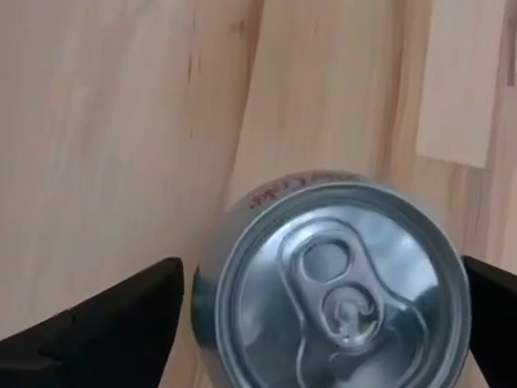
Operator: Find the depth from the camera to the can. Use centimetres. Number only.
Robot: 8.5
